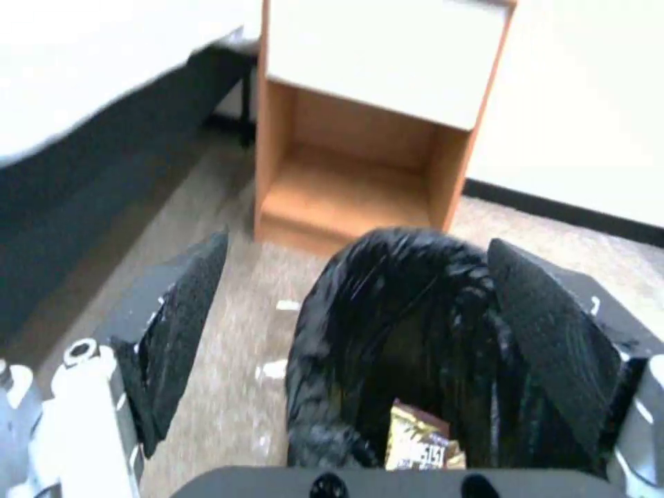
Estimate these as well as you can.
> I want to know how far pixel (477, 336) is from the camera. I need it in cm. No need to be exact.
~35 centimetres
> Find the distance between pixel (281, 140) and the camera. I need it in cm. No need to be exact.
~78 centimetres
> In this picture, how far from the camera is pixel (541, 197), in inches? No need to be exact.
~39 inches
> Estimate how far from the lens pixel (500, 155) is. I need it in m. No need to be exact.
~0.97 metres
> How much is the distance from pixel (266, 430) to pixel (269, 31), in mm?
~466 millimetres
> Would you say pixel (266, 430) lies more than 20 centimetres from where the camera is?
Yes
